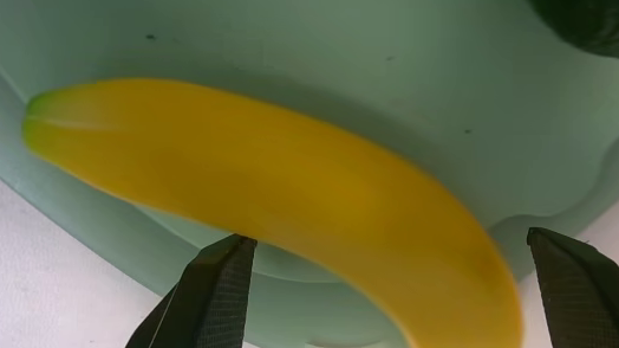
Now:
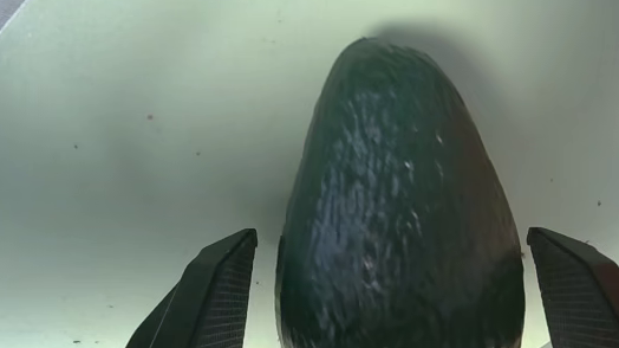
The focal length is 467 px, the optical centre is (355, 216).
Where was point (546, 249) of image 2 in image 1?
on the gripper
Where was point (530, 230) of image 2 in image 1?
on the gripper
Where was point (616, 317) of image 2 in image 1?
on the gripper
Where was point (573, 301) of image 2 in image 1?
on the gripper
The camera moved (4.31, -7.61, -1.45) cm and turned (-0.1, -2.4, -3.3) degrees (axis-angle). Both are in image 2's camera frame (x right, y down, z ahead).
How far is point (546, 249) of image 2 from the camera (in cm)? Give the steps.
In image 1: it moves with the camera, so can't triangulate
Depth by eye ≈ 12.0 cm
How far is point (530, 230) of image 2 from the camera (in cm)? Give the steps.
In image 1: it moves with the camera, so can't triangulate
Depth by eye ≈ 13.0 cm
